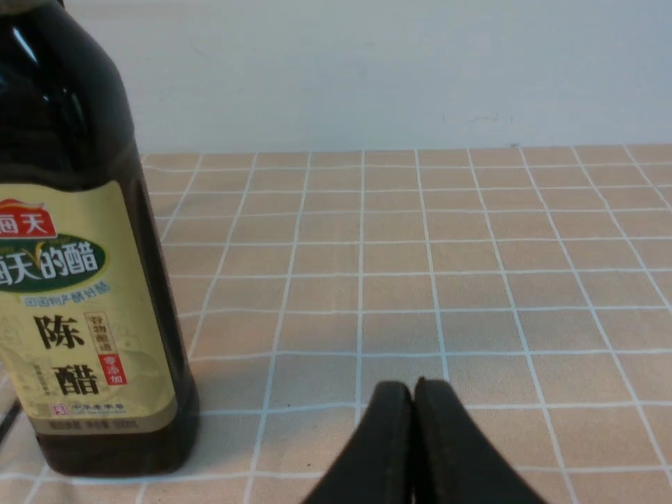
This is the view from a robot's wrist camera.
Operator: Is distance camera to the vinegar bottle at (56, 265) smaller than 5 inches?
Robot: no
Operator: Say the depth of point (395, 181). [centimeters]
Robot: roughly 53.3 centimeters
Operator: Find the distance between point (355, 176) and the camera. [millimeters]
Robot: roughly 546 millimeters
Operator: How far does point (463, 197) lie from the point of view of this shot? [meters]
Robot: roughly 0.509 meters
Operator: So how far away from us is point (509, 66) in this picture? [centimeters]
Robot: roughly 54.2 centimeters
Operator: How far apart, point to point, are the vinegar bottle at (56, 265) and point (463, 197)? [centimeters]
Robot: roughly 34.3 centimeters
